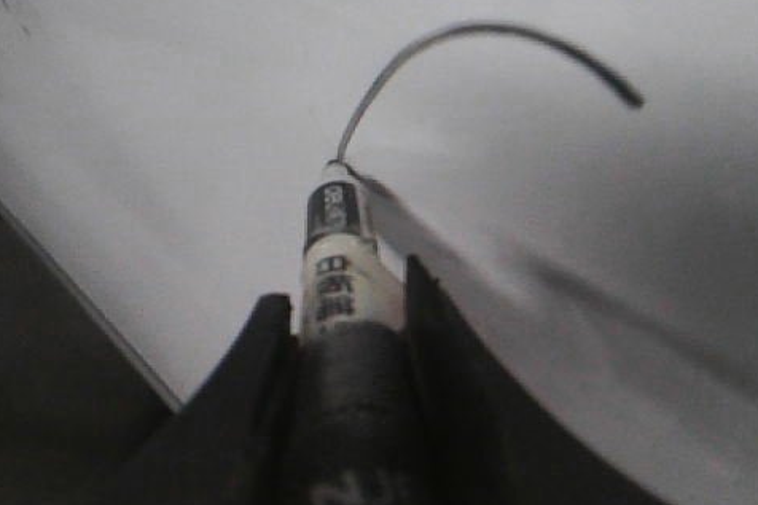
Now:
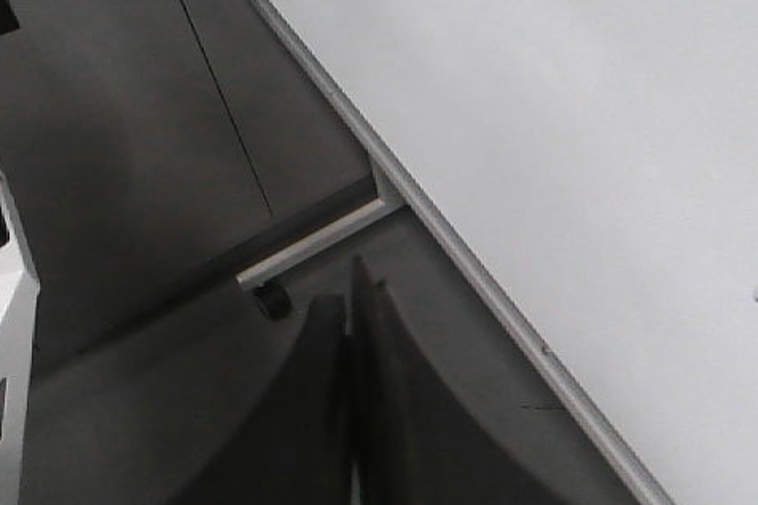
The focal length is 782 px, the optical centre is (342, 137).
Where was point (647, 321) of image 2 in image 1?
out of view
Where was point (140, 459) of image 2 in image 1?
out of view
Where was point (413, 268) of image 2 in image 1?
hidden
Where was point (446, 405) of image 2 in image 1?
on the gripper
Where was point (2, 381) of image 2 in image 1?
out of view
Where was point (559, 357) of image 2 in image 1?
out of view
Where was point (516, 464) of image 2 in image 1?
on the gripper
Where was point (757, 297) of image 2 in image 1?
out of view
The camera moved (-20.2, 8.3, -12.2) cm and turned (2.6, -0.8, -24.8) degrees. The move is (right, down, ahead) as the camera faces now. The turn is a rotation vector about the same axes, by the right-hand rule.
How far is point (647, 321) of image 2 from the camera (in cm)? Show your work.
Match in image 1: out of view, so can't triangulate
Depth ≈ 40.8 cm
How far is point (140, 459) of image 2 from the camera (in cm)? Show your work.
Match in image 1: out of view, so can't triangulate
Depth ≈ 119.6 cm
